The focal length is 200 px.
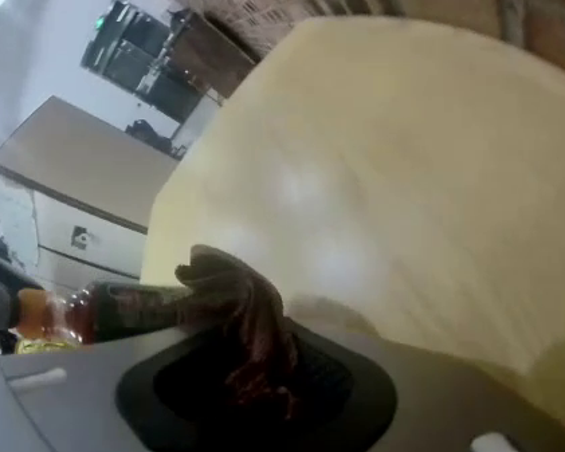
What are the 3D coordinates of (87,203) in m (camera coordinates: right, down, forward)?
(-1.373, -0.150, 1.062)

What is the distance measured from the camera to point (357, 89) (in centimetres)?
15.9

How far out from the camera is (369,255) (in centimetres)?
11.4

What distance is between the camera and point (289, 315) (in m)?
0.13

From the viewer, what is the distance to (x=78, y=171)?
1042 mm

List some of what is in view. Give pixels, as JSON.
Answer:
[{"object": "bunched dark cloth", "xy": [242, 305]}]

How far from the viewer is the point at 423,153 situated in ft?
0.36

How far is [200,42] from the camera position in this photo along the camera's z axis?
45.11 inches

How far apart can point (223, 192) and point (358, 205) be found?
0.589 feet

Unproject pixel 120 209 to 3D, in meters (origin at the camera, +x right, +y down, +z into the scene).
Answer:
(-1.229, -0.113, 1.259)

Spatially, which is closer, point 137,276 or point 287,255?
point 287,255

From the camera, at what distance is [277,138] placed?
21.5 cm

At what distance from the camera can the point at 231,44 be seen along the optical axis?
49.89 inches

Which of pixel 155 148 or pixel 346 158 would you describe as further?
pixel 155 148

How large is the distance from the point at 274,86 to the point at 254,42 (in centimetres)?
122.3

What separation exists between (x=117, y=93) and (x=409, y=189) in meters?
5.86

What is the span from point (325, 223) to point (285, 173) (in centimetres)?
7.0

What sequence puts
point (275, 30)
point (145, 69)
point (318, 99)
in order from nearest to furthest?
point (318, 99), point (275, 30), point (145, 69)
